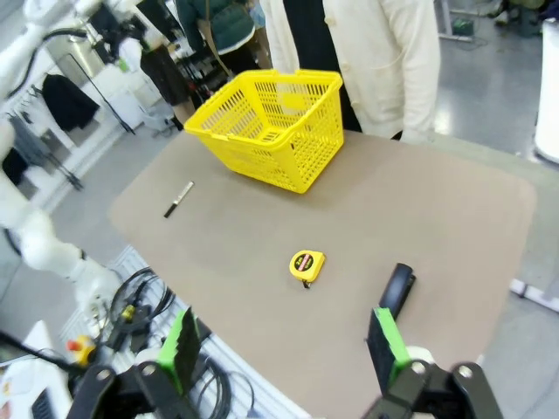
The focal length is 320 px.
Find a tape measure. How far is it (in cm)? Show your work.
Pixel: (306, 265)
Endpoints: (297, 279), (315, 251)
Size in pixels = sqrt((315 - 297)^2 + (279 - 251)^2) = 33 px
True size ≈ 6.2 cm
Depth = focal length * true size / size in pixels = 320 * 6.2 / 33 = 60.1 cm
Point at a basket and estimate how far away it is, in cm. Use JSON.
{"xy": [271, 124], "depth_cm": 90.8}
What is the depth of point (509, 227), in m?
0.452
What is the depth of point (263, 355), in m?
0.566
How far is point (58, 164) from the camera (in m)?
3.418
